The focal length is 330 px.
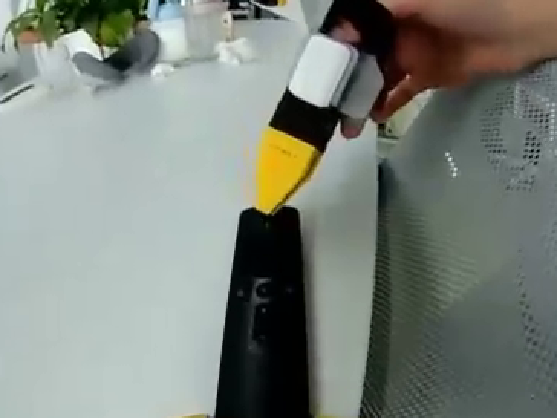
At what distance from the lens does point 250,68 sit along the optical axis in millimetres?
529

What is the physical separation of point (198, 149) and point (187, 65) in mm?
377

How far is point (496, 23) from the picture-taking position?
0.390 ft

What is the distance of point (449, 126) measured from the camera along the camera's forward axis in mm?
205

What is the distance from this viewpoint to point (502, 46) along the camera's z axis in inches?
5.07

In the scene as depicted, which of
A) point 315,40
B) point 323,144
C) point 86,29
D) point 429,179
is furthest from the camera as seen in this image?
point 86,29

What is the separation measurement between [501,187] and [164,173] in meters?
0.24

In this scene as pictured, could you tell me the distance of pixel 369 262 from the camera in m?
0.18

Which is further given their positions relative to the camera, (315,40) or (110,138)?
(110,138)

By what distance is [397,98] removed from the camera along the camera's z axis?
0.19m

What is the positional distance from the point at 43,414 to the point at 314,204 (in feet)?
0.69

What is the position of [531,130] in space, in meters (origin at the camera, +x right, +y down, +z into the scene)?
(0.136, -0.048, 0.132)

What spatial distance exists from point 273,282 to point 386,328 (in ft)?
0.26

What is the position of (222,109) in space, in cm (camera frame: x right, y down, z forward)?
(-6.5, -11.9, 36.9)

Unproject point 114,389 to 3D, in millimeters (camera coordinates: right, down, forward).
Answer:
(-77, 81, 119)

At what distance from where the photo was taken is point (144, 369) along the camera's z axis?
12.9 cm

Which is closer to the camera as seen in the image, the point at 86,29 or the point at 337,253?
the point at 337,253

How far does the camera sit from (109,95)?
18.34 inches

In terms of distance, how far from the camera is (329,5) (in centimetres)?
12.5

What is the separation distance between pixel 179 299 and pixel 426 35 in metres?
0.20

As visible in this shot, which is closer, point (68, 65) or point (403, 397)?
point (403, 397)

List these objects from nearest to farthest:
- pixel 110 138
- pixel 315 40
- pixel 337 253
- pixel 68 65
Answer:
1. pixel 315 40
2. pixel 337 253
3. pixel 110 138
4. pixel 68 65

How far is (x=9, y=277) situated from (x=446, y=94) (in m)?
0.35
